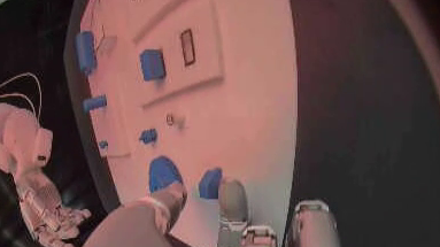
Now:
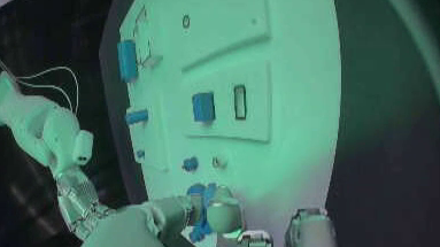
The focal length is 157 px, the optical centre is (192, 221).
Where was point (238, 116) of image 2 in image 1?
[187, 62]
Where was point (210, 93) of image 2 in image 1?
[159, 49]
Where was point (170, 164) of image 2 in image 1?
[131, 146]
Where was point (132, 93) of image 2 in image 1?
[93, 83]
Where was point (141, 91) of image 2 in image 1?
[100, 78]
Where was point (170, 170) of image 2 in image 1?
[132, 152]
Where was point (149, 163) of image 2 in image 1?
[113, 152]
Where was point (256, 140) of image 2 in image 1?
[209, 82]
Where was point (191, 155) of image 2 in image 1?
[149, 126]
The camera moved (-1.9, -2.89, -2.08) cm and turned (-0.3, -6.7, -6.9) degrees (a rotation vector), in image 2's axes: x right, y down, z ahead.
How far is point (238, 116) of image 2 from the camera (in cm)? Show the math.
Same point in image 1: (187, 62)
Lens distortion: too large to triangulate
Depth ≈ 12.0 cm
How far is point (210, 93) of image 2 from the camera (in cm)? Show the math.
Same point in image 1: (159, 49)
Lens distortion: too large to triangulate
Depth ≈ 13.0 cm
